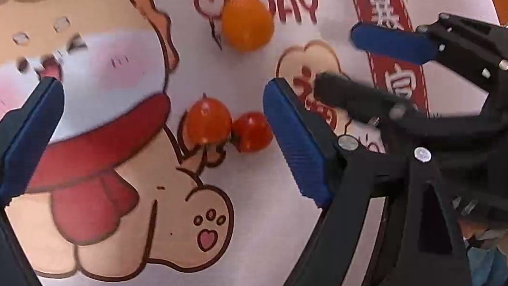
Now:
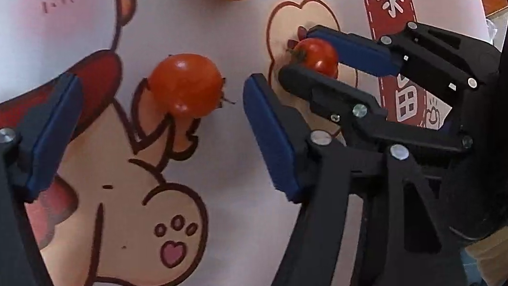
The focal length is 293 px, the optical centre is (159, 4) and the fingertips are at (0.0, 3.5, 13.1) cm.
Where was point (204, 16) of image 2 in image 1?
[228, 63]
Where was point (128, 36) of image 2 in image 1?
[174, 81]
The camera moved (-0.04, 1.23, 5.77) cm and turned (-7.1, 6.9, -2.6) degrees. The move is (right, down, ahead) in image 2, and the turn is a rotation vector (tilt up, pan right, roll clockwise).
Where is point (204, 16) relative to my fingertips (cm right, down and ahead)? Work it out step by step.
Same point in image 1: (228, 63)
Lens distortion: too large to triangulate
Estimated depth ≈ 15.1 cm
Right of the camera = (x − centre x) × depth ÷ focal length = (204 − 159) × 15.1 ÷ 293 = 2.3 cm
Down from the camera = (y − centre y) × depth ÷ focal length = (16 − 4) × 15.1 ÷ 293 = 0.6 cm
From the fingertips = (right, down, depth) − fingertips = (2.3, 0.6, 15.1) − (0.0, 3.5, 13.1) = (2.3, -2.9, 2.0) cm
Between the fingers? no
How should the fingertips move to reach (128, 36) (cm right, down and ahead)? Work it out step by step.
Same point in image 1: (174, 81)
Lens distortion: small
With the camera's turn undone = (174, 81) rotated by (7.1, -6.9, 2.6) degrees = (136, 43)
Shift in x = 136 − 128 = 8 px, too small to triangulate
Estimated depth ≈ 13.8 cm
Right of the camera = (x − centre x) × depth ÷ focal length = (128 − 159) × 13.8 ÷ 293 = -1.5 cm
Down from the camera = (y − centre y) × depth ÷ focal length = (36 − 4) × 13.8 ÷ 293 = 1.5 cm
From the fingertips = (right, down, depth) − fingertips = (-1.5, 1.5, 13.8) − (0.0, 3.5, 13.1) = (-1.5, -2.0, 0.7) cm
Between the fingers? maybe
